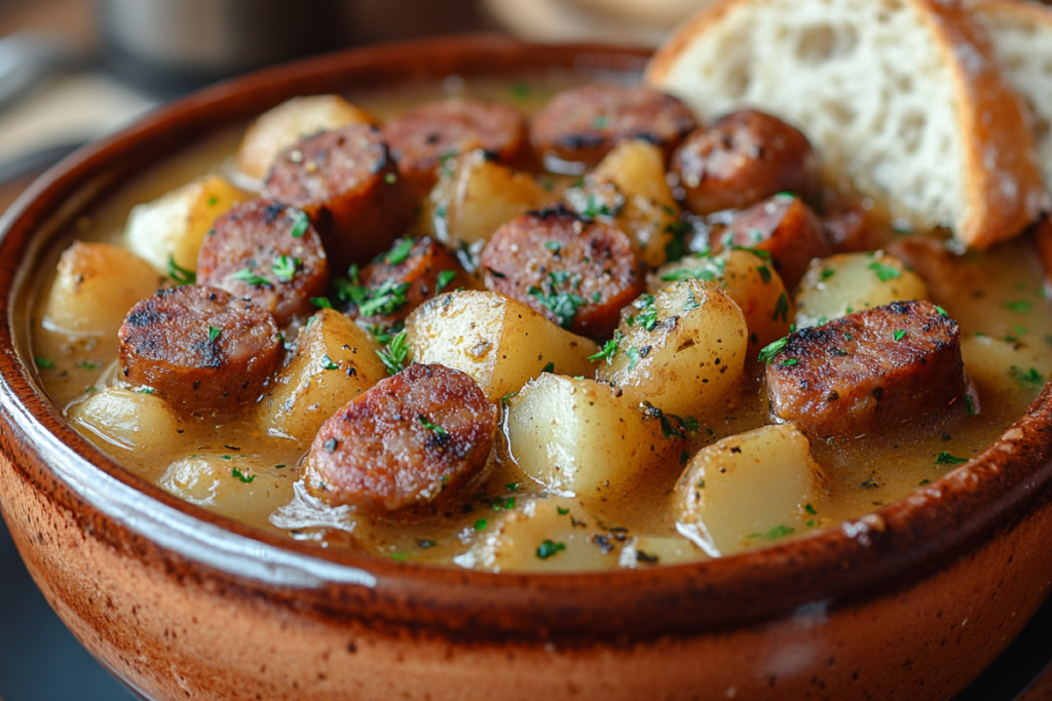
By my estimate, the sliced sausage at <868, 371> is 0.265 m from the camera.
The distance between the lens and the diced potato at <493, 340> is 0.269 m.
Relative to the camera, the point at <1023, 224> sits at a depth of 0.326 m.
Looking through the camera, the point at <187, 313> is about 0.275 m away.
The point at <793, 496> sits 0.249 m from the camera.
